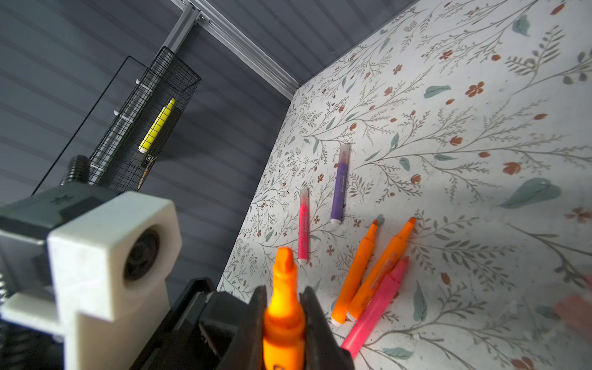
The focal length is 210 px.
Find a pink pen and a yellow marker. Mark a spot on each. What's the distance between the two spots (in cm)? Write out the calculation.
Pink pen: at (303, 228), depth ≈ 35.3 cm
Yellow marker: at (165, 112), depth ≈ 43.1 cm
Gap in the image plane ≈ 34.9 cm
Depth gap = 43.1 − 35.3 = 7.8 cm
Straight-line distance = √(gap in the image plane² + depth gap²) = √(34.9² + 7.8²) = 35.8 cm
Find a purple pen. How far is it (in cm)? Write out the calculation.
Position in the image: (344, 149)
Edges: (335, 223), (344, 144)
Size in pixels = √((344 − 335)² + (223 − 144)²) = 80 px
Physical size ≈ 13.3 cm
Distance from the camera = focal length × physical size / size in pixels = 210 × 13.3 / 80 = 34.9 cm
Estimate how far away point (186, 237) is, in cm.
57.7
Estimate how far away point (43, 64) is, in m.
0.446
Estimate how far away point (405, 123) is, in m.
0.285
